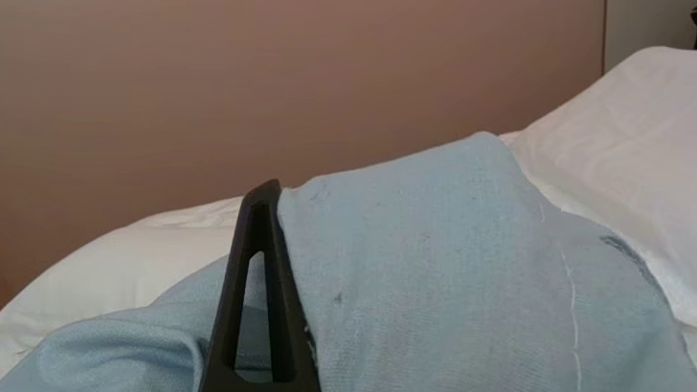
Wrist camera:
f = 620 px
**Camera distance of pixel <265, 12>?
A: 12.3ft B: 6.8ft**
B

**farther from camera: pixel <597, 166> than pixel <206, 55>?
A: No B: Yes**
A

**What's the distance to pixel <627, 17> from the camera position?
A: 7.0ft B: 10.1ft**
A

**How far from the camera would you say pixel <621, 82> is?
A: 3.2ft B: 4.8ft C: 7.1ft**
B

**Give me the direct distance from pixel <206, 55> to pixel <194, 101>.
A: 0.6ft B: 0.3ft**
A

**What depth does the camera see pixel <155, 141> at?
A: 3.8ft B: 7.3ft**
B

